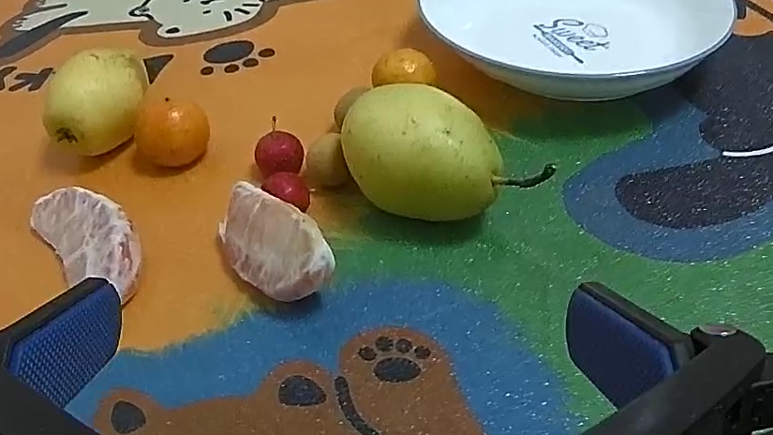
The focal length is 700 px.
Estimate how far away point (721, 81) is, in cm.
38.9
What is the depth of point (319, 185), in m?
0.36
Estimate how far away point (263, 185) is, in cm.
34.2
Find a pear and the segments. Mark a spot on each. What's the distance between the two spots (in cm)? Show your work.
Pear: pixel (421, 151), depth ≈ 30.1 cm
Segments: pixel (278, 242), depth ≈ 29.3 cm
Offset in the image plane ≈ 7.2 cm
Depth offset = 30.1 - 29.3 = 0.8 cm
Total distance = sqrt(offset in the image plane^2 + depth offset^2) = sqrt(7.2^2 + 0.8^2) = 7.2 cm
